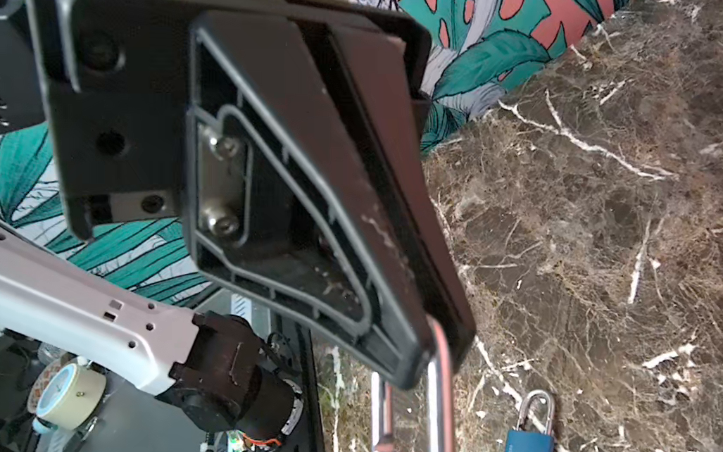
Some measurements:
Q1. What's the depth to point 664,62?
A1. 50.8 centimetres

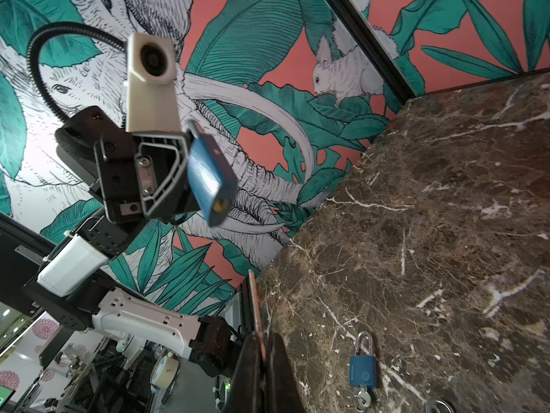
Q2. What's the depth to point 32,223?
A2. 62.8 centimetres

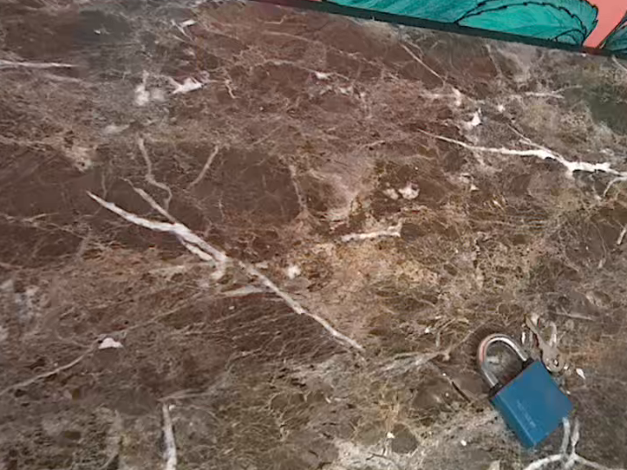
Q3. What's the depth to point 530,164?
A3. 48.1 centimetres

